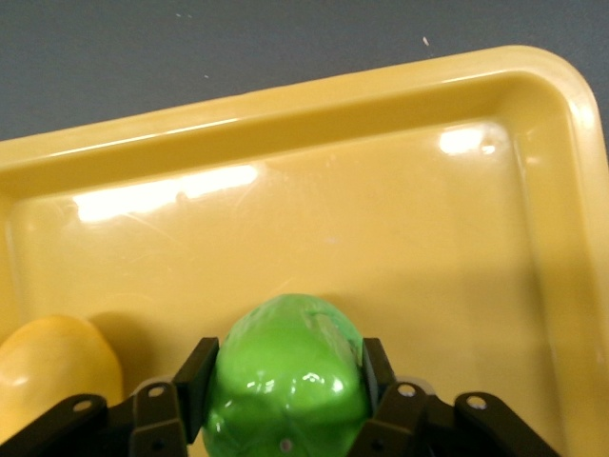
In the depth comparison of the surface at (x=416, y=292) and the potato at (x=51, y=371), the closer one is the potato at (x=51, y=371).
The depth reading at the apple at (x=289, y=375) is 112 mm.
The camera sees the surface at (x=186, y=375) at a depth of 124 mm.
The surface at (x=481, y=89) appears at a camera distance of 177 mm.
